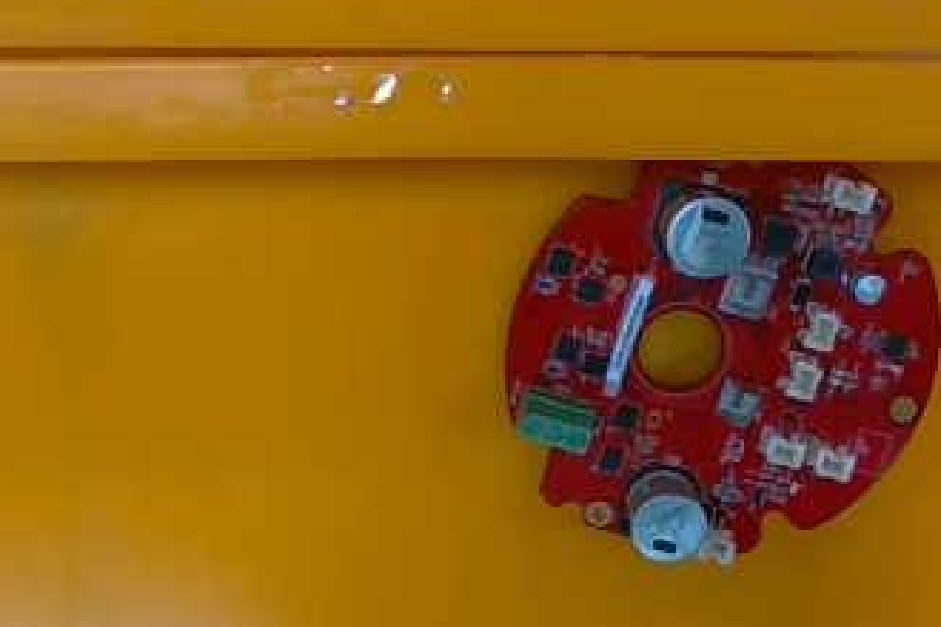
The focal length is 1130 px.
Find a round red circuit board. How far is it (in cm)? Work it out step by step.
Position in the image: (822, 363)
Edge pixels: (509, 359), (933, 366)
Span in pixels = √((933 - 509)² + (366 - 359)²) = 424 px
Real span ≈ 9.1 cm
Distance from the camera = focal length · real span / span in pixels = 1130 · 9.1 / 424 = 24.3 cm
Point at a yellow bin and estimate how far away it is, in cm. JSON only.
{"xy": [129, 129], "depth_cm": 16.9}
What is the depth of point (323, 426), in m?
0.258
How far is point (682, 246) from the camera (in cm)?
22.0
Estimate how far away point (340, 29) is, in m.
0.165
